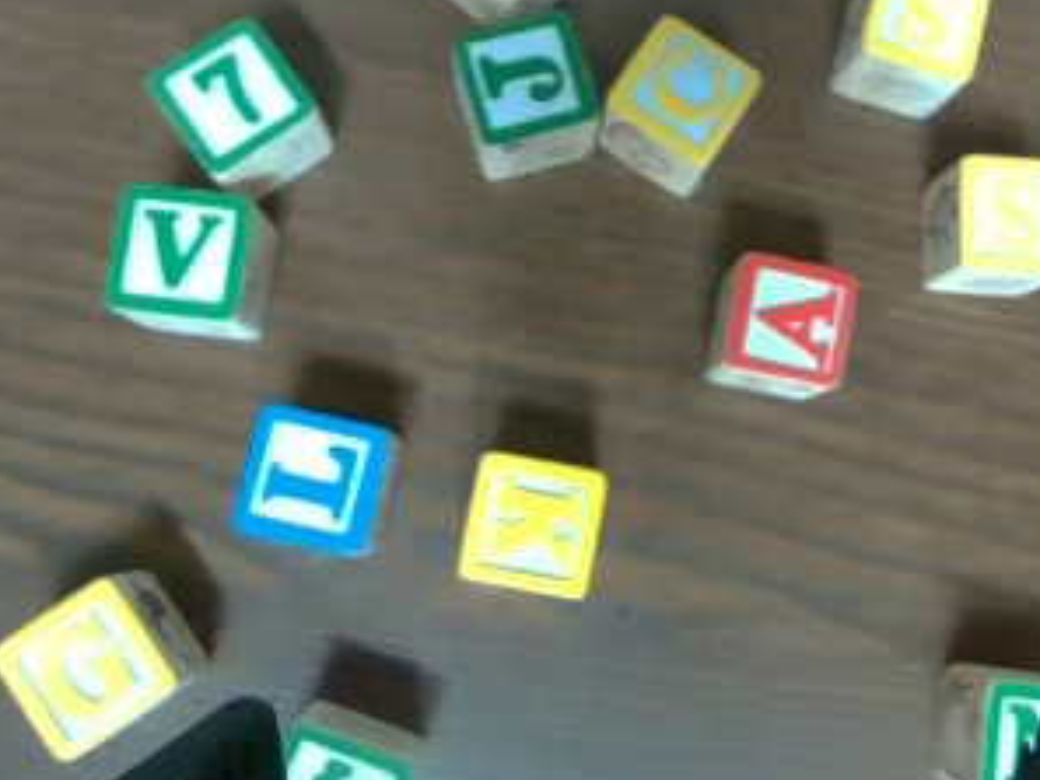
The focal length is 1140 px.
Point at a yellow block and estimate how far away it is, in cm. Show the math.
Position in the image: (541, 501)
Edges: (469, 513), (596, 538)
Apparent size = sqrt((596 - 469)^2 + (538 - 513)^2) = 129 px
Physical size ≈ 3.0 cm
Distance from the camera = focal length * physical size / apparent size = 1140 * 3.0 / 129 = 26.5 cm
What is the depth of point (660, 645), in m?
0.296
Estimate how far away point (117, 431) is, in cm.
28.7
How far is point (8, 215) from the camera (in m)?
0.291
